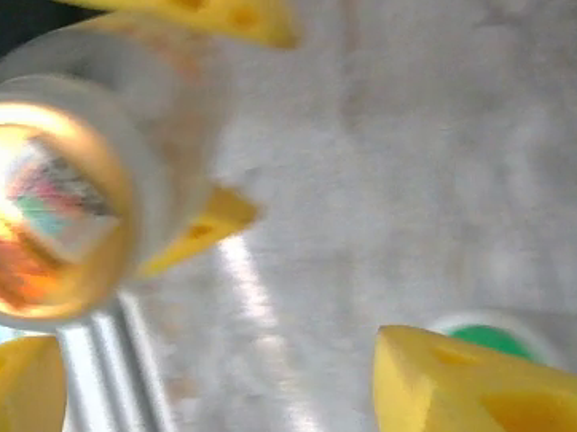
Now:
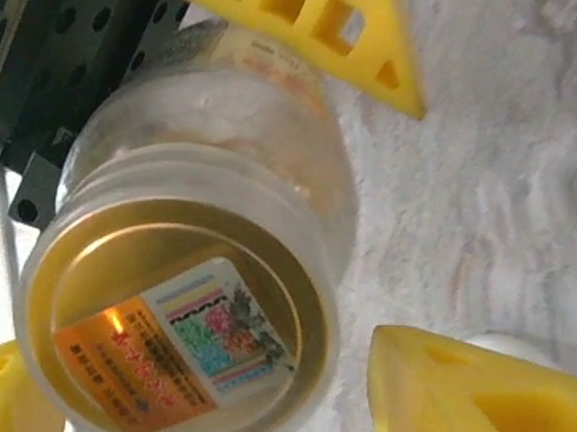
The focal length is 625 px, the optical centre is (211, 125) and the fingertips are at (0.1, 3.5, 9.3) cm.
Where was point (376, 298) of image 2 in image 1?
[385, 296]
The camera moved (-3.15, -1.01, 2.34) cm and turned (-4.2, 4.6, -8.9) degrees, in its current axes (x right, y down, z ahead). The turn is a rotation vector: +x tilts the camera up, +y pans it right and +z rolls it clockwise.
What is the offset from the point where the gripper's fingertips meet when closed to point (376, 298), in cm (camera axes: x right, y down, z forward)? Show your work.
Match in image 1: (385, 296)
Lens distortion: small
Corrected for the turn = (385, 296) rotated by (4.2, -4.6, 8.9) degrees = (306, 265)
Parallax in x = 306 − 376 = -70 px
Pixels from centre = 306 − 211 = 95 px
Depth = (focal length × move right − pixels from centre × move ahead) ÷ parallax = (625 × (-3.15) − 95 × 2.34) ÷ (-70) = (-1968.75 − 222.3) ÷ (-70) = -2191.05 ÷ (-70) = 31.3 cm
Right of the camera ≈ 8.4 cm
Down from the camera ≈ 8.8 cm
From the fingertips = (right, down, depth) − fingertips = (8.4, 8.8, 31.3) − (0.1, 3.5, 9.3) = (8.3, 5.3, 22.0) cm
Between the fingers? no
